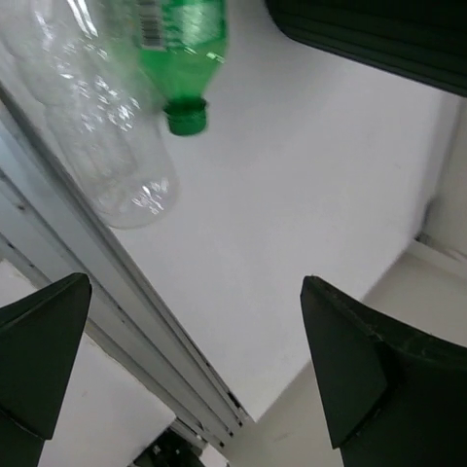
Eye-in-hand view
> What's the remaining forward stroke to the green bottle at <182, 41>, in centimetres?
14.1
